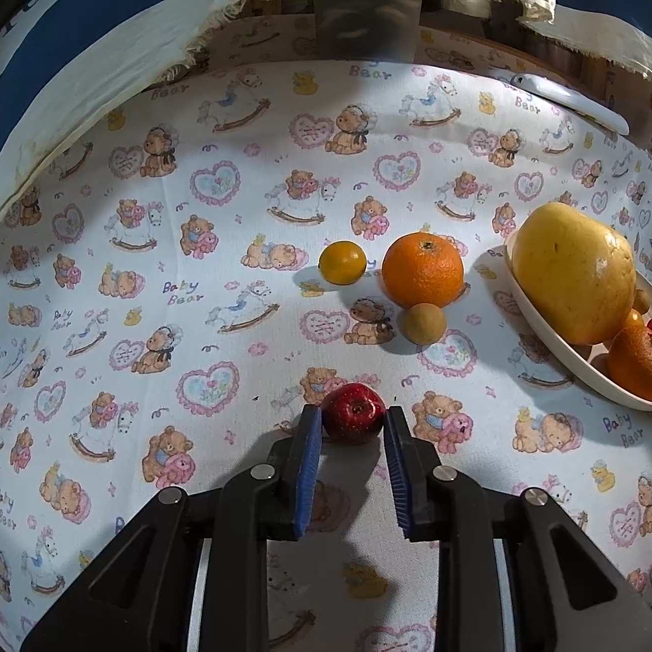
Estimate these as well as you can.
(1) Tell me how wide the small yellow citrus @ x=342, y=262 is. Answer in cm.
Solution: 3.1
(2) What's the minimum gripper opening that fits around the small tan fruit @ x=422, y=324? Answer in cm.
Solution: 2.4
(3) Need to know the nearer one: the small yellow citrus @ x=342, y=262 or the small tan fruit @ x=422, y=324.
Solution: small tan fruit
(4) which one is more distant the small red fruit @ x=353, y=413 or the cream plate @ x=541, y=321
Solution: cream plate
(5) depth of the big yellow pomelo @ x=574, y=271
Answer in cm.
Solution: 12.8
